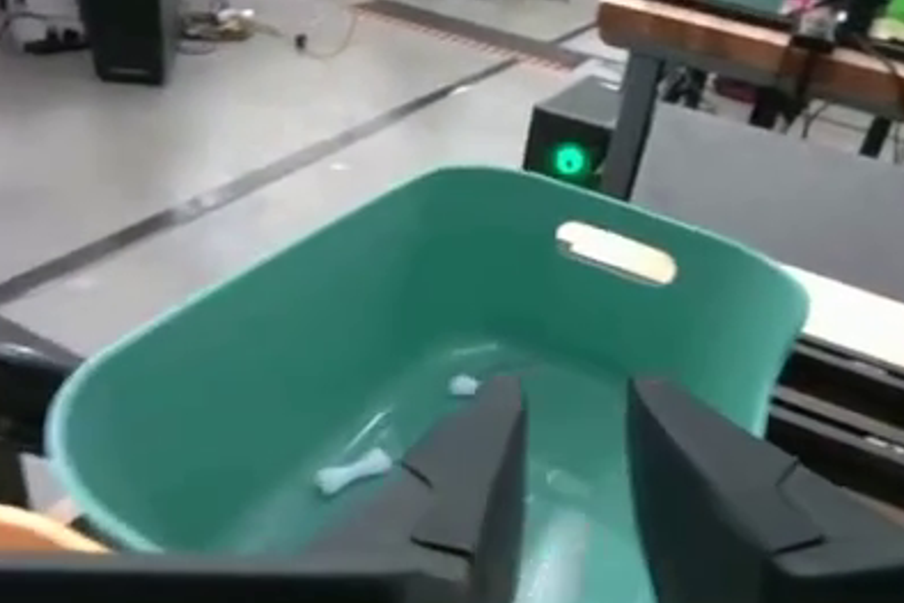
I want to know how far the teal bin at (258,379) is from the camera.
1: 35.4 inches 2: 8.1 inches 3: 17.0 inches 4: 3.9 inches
2
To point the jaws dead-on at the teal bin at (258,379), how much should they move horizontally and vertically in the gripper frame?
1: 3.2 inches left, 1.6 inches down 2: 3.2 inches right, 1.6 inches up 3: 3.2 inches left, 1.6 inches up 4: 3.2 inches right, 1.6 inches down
1
